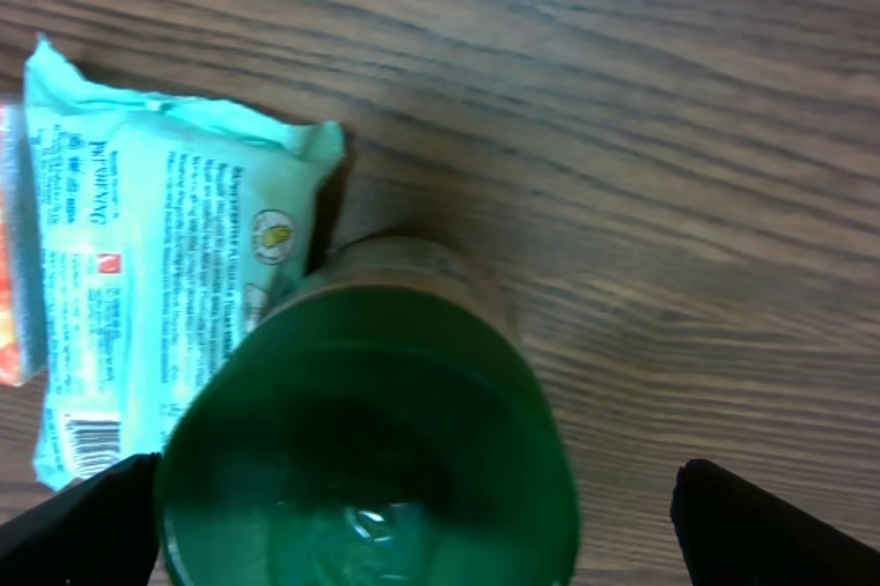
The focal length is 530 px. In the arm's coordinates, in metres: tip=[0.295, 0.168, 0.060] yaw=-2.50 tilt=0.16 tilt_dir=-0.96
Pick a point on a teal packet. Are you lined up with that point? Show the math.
Teal packet: at (176, 178)
Where the gripper would land: (422, 484)
Error right in the picture ≈ -0.057 m
Error up in the picture ≈ 0.051 m
Picture right, in the arm's axes = (cos(yaw), sin(yaw)) = (cos(-2.50), sin(-2.50)) = (-0.801, -0.598)
Picture up, in the arm's axes = (-sin(yaw), cos(yaw)) = (0.598, -0.801)
Move = error right * picture right + error up * picture up = -0.057 * (-0.801, -0.598) + 0.051 * (0.598, -0.801) = (0.076, -0.007) m
Goal = tip + move = (0.295, 0.168) + (0.076, -0.007) = (0.371, 0.161) m
Length of the move = sqrt(0.076^2 + (-0.007)^2) = 0.076 m
Lined up (within 0.02 m)? 0.076 >= 0.02, so no
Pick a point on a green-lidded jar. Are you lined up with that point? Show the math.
Green-lidded jar: at (365, 471)
Where the gripper would land: (422, 484)
Error right in the picture ≈ -0.008 m
Error up in the picture ≈ 0.012 m
Picture right, in the arm's axes = (cos(yaw), sin(yaw)) = (cos(-2.50), sin(-2.50)) = (-0.801, -0.598)
Picture up, in the arm's axes = (-sin(yaw), cos(yaw)) = (0.598, -0.801)
Move = error right * picture right + error up * picture up = -0.008 * (-0.801, -0.598) + 0.012 * (0.598, -0.801) = (0.014, -0.005) m
Goal = tip + move = (0.295, 0.168) + (0.014, -0.005) = (0.309, 0.163) m
Length of the move = sqrt(0.014^2 + (-0.005)^2) = 0.015 m
Lined up (within 0.02 m)? 0.015 < 0.02, so yes
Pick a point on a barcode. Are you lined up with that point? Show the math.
Barcode: at (93, 437)
Where the gripper would land: (422, 484)
Error right in the picture ≈ -0.093 m
Error up in the picture ≈ -0.021 m (measured parallel to the ground, though from here the point appears above the landing spot)
Picture right, in the arm's axes = (cos(yaw), sin(yaw)) = (cos(-2.50), sin(-2.50)) = (-0.801, -0.598)
Picture up, in the arm's axes = (-sin(yaw), cos(yaw)) = (0.598, -0.801)
Move = error right * picture right + error up * picture up = -0.093 * (-0.801, -0.598) + (-0.021) * (0.598, -0.801) = (0.062, 0.072) m
Goal = tip + move = (0.295, 0.168) + (0.062, 0.072) = (0.357, 0.240) m
Length of the move = sqrt(0.062^2 + 0.072^2) = 0.095 m
Lined up (within 0.02 m)? 0.095 >= 0.02, so no
